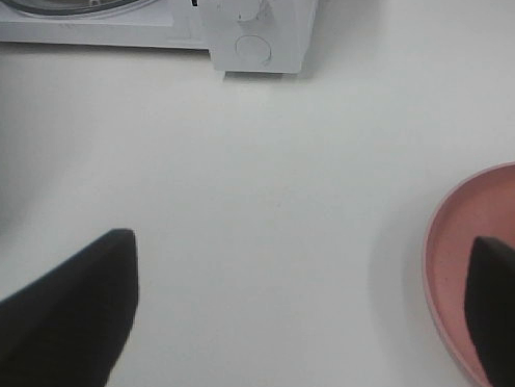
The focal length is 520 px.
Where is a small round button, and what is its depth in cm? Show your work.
Location: (252, 49)
Edges: (236, 50), (270, 50)
Apparent span = 270 - 236 = 34 px
True span ≈ 3.4 cm
Depth = focal length · true span / apparent span = 520 · 3.4 / 34 = 52.0 cm
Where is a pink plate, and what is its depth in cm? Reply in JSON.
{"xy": [488, 204], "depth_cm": 39.7}
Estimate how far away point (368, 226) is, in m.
0.409
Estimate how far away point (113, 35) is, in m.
0.533
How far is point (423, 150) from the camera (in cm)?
45.7
